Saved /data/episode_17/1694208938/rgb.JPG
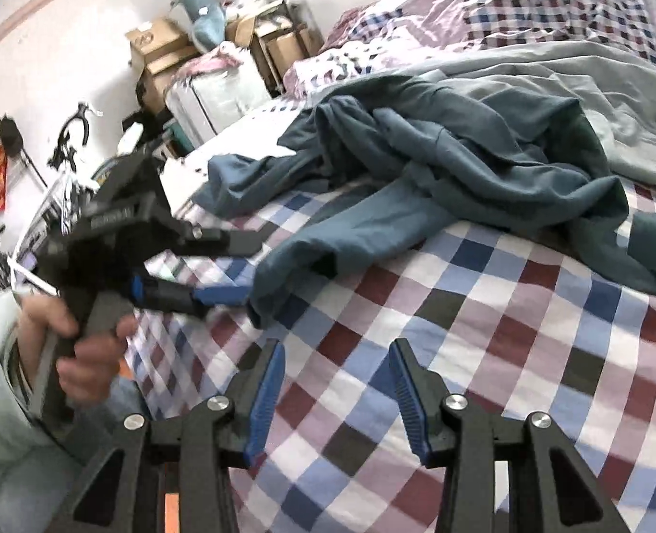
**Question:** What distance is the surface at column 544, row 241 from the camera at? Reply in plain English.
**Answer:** It's 6.5 in away.

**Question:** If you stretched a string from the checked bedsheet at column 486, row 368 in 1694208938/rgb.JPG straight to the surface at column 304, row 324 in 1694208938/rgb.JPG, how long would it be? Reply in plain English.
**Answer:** About 5.0 in apart.

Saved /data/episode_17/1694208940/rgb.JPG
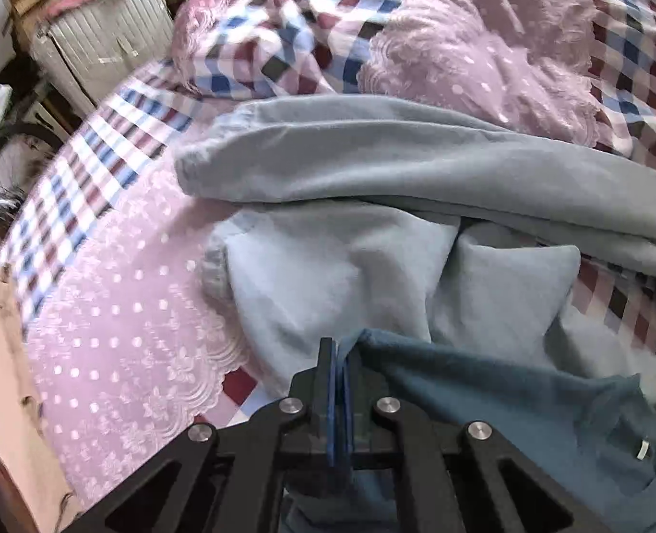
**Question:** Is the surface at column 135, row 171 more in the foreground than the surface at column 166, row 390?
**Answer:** no

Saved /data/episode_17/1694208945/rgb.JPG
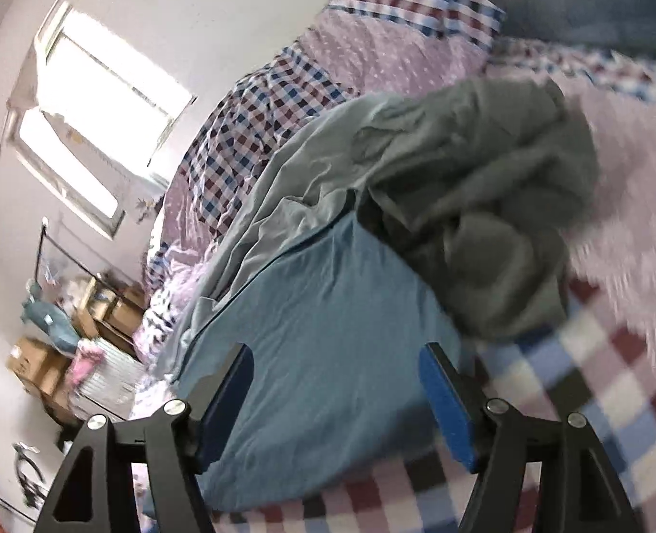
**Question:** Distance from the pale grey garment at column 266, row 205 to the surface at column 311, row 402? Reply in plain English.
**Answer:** Best guess: 18.6 in.

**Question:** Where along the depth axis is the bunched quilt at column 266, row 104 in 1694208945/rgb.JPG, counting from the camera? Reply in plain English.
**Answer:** About 29.7 in.

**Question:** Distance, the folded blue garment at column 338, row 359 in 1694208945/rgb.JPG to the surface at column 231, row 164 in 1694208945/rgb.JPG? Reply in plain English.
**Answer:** Somewhere around 27.7 in.

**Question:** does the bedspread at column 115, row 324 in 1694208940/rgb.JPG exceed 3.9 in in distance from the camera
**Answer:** yes

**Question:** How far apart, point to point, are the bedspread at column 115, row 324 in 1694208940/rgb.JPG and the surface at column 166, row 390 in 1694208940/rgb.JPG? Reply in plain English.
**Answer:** I'd say 3.2 in.

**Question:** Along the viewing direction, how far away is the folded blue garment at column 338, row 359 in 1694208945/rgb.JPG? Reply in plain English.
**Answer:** It's roughly 10.2 in from the lens.

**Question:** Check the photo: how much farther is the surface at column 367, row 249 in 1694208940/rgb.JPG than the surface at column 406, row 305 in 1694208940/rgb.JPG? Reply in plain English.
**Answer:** I'd say 1.0 in.

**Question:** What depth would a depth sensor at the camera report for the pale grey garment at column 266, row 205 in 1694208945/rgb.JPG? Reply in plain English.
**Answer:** It's 24.6 in away.

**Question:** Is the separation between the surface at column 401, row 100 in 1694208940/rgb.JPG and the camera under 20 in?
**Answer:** yes

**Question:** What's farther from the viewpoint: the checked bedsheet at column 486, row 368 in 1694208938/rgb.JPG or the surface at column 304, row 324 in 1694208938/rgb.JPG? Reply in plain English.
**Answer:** Farther: the surface at column 304, row 324 in 1694208938/rgb.JPG

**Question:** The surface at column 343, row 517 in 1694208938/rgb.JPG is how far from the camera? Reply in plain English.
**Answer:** It's 4.4 in away.

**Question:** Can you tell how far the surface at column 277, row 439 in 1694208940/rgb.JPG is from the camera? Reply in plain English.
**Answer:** Somewhere near 2.5 in.

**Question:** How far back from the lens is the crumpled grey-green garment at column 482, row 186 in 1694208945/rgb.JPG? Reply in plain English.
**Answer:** About 7.5 in.

